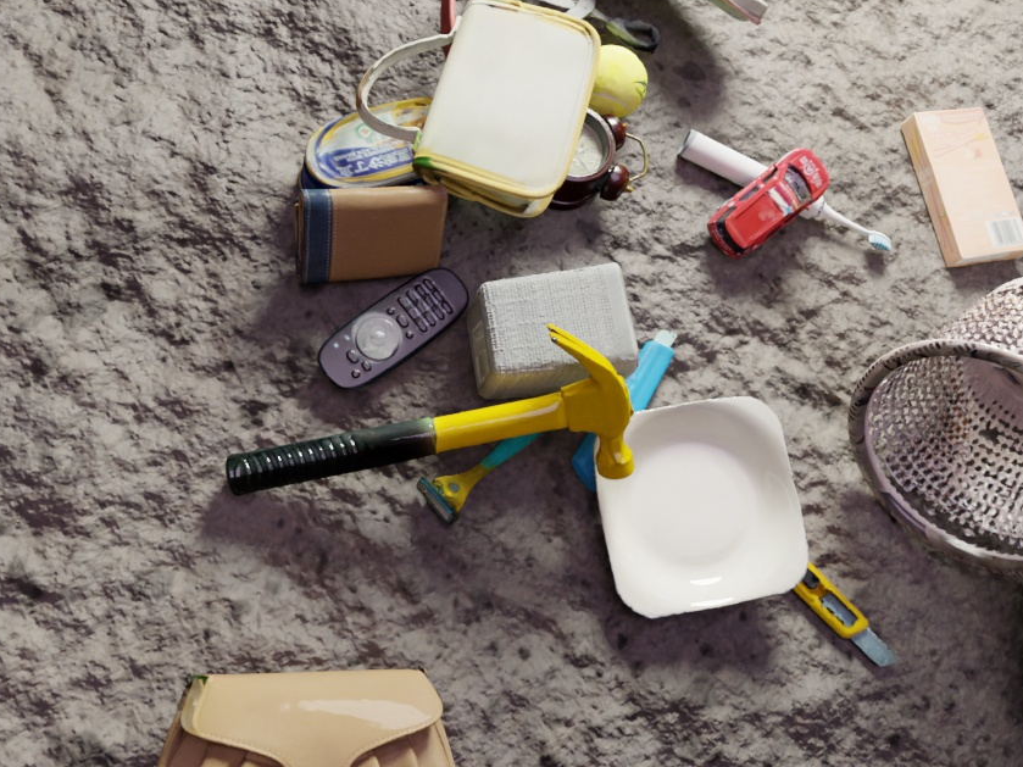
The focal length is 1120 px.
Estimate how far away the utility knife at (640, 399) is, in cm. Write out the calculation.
Edges: (672, 332), (580, 478)
True size parallel to the image plane: about 14.5 cm
Size in pixels = sqrt((672 - 580)^2 + (478 - 332)^2) = 173 px
Distance from the camera = focal length * true size / size in pixels = 1120 * 14.5 / 173 = 93.9 cm
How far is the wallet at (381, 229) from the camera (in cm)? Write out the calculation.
Edges: (296, 237), (443, 232)
True size parallel to the image plane: about 11.6 cm
Size in pixels = sqrt((443 - 296)^2 + (237 - 232)^2) = 147 px
Distance from the camera = focal length * true size / size in pixels = 1120 * 11.6 / 147 = 88.4 cm
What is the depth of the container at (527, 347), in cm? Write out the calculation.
Edges: (469, 344), (633, 319)
True size parallel to the image plane: about 13.2 cm
Size in pixels = sqrt((633 - 469)^2 + (344 - 319)^2) = 166 px
Distance from the camera = focal length * true size / size in pixels = 1120 * 13.2 / 166 = 89.1 cm
